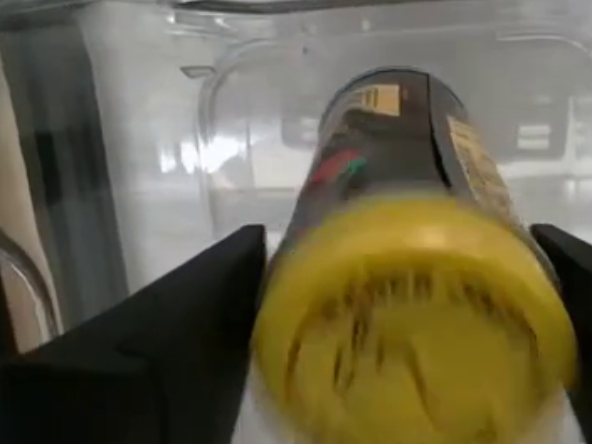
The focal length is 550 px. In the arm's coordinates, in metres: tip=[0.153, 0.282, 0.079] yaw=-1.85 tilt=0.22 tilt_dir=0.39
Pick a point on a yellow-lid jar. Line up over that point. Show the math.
Yellow-lid jar: pixel (409, 296)
Where the gripper would land: (402, 253)
Offset right in the image ~ 0.003 m
Offset up in the image ~ 0.007 m, after correcting for the viewing angle (in raw pixels, the point is below the landing spot)
Image right, in the arm's axes = (cos(yaw), sin(yaw)) = (cos(-1.85), sin(-1.85)) = (-0.276, -0.961)
Image up, in the arm's axes = (-sin(yaw), cos(yaw)) = (0.961, -0.276)
Move = offset right * image right + offset up * image up = 0.003 * (-0.276, -0.961) + 0.007 * (0.961, -0.276) = (0.006, -0.005) m
Goal = tip + move = (0.153, 0.282) + (0.006, -0.005) = (0.159, 0.277) m
Length of the move = sqrt(0.006**2 + (-0.005)**2) = 0.008 m
Lined up before moving (within 0.02 m)? 0.008 < 0.02, so yes
